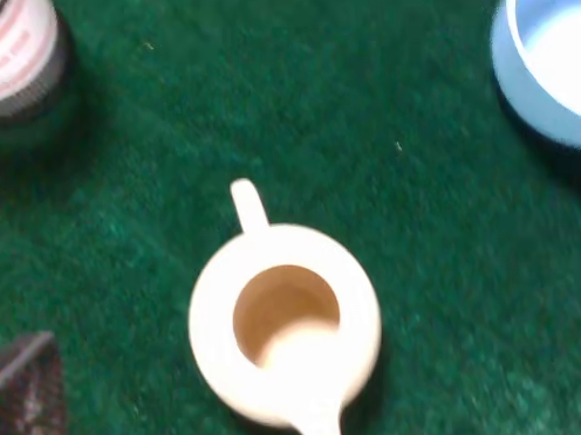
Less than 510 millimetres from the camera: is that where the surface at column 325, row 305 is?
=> yes
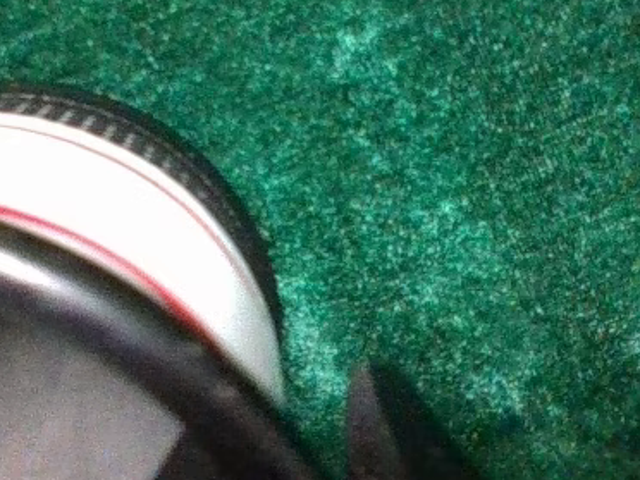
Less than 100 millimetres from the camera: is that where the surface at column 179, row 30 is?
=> no
